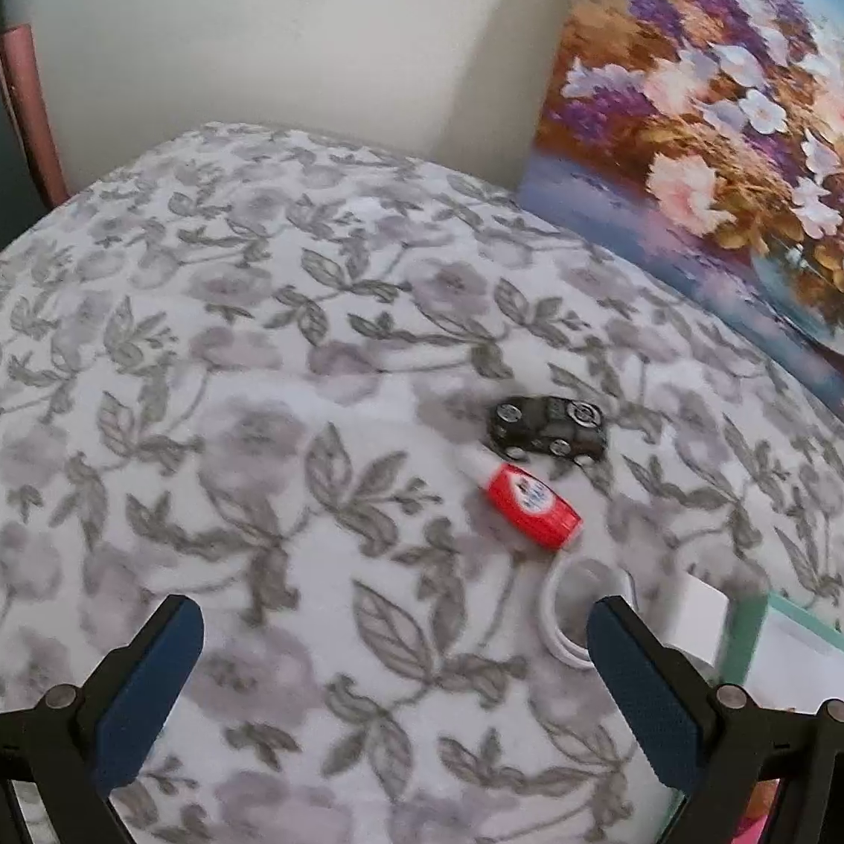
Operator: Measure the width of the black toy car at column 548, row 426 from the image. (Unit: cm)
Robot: 3.3 centimeters
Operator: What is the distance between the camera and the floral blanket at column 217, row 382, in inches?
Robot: 10.7 inches
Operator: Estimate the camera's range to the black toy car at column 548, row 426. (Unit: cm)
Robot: 24.3 centimeters
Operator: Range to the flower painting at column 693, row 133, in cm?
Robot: 24.2 centimeters
